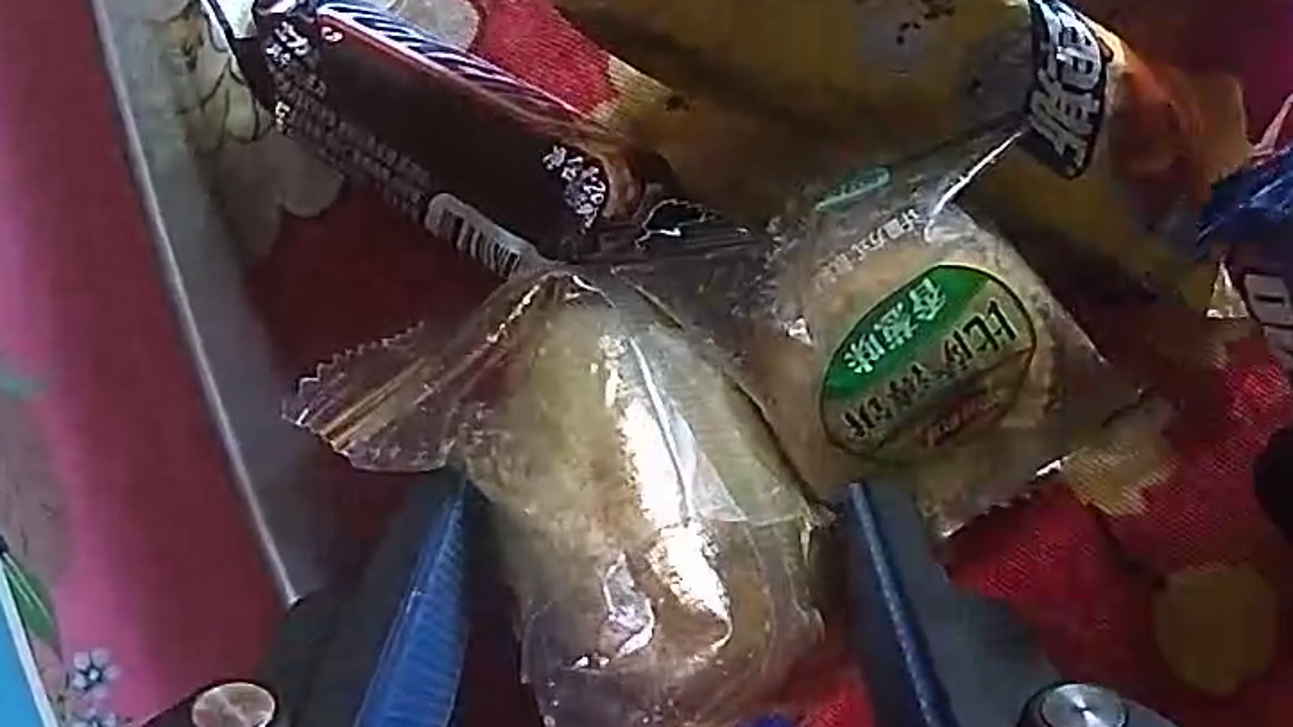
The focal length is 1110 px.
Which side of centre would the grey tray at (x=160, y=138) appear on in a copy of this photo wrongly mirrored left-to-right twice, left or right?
left

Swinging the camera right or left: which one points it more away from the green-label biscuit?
left

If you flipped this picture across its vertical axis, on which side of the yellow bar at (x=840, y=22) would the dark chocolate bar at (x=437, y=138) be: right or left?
right

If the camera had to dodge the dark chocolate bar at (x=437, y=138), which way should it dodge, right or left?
right

